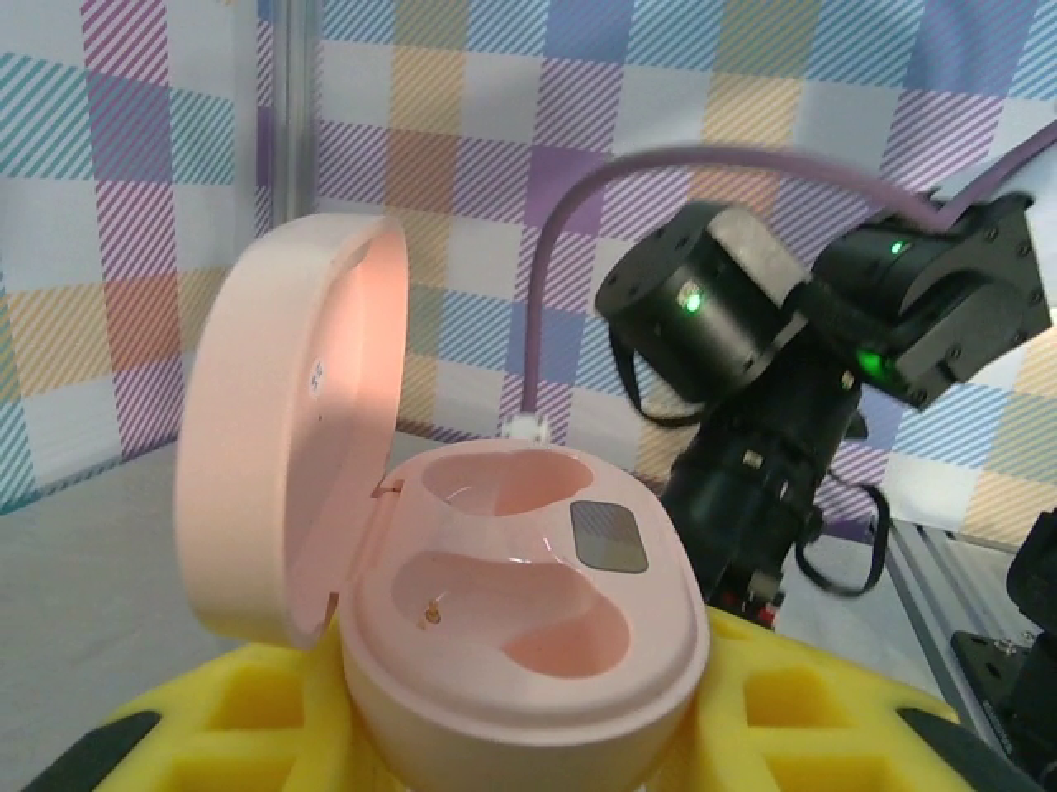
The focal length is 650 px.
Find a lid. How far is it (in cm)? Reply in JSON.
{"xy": [291, 403], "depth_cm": 5.0}
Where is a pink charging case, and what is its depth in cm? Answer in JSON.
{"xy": [504, 581], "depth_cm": 6.8}
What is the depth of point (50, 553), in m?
0.469
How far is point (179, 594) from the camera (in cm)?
44.5
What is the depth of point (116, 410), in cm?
62.6
